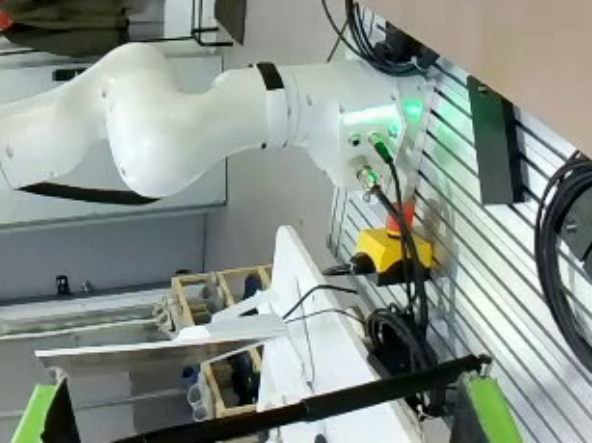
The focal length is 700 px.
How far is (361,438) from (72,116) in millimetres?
658

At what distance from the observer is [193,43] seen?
14.640 ft

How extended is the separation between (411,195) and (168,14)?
374.0cm

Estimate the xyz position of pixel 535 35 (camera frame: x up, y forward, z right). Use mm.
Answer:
(132, 472, 173)

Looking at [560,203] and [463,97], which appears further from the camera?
[463,97]

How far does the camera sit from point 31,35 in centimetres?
408.5

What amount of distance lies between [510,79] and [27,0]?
13.546 feet

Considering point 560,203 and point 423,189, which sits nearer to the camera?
point 560,203

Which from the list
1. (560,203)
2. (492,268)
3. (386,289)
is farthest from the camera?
(386,289)

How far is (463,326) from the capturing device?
2.865 feet

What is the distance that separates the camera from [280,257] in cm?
131.0

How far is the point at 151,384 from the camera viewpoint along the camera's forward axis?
4070 mm

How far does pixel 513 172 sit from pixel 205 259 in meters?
4.66

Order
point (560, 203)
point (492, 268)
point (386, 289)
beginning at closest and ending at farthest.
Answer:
1. point (560, 203)
2. point (492, 268)
3. point (386, 289)

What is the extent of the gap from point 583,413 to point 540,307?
12.5cm

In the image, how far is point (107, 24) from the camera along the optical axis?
418.7cm

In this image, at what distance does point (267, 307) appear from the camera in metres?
1.33

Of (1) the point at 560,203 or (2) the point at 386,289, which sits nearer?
(1) the point at 560,203

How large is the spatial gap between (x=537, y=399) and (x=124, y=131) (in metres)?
0.58

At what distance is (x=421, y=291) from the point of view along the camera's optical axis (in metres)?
0.91

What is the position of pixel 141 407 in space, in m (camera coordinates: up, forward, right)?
(-1.116, 4.007, -0.910)

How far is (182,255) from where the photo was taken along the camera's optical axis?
520.9 cm

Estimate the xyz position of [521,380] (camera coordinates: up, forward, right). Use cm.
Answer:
(-18.3, 76.5, 26.1)
